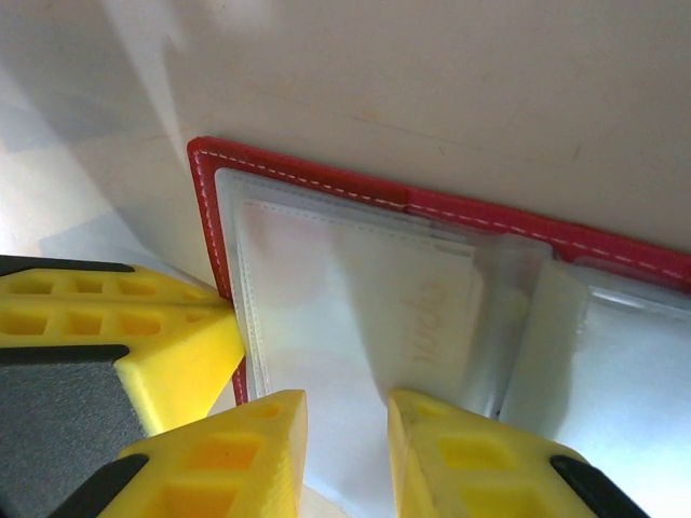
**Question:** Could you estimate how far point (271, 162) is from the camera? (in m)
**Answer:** Depth: 0.090 m.

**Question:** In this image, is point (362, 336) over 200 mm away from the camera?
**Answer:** no

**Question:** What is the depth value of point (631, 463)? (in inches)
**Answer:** I'd estimate 2.7 in.

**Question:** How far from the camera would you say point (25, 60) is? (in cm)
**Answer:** Depth: 13.9 cm.

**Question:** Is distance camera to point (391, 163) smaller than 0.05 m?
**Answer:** no

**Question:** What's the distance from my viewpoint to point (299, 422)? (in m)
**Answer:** I'd estimate 0.082 m.

